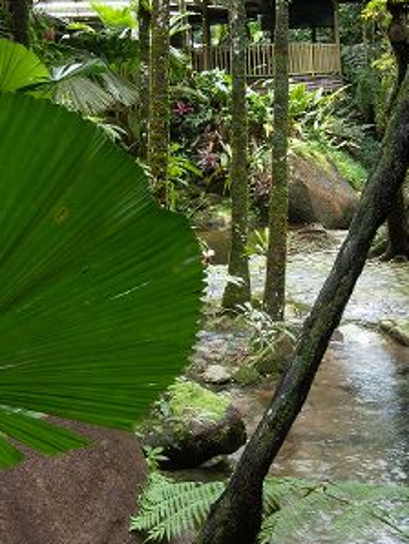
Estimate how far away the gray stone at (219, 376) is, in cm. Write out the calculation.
Endpoints: (201, 376), (232, 376)
Physical size: about 26.5 cm
Size in the image = 232 - 201 = 31 px
Focal length: about 760 px
Depth = focal length * physical size / size in the image = 760 * 26.5 / 31 = 649.7 cm
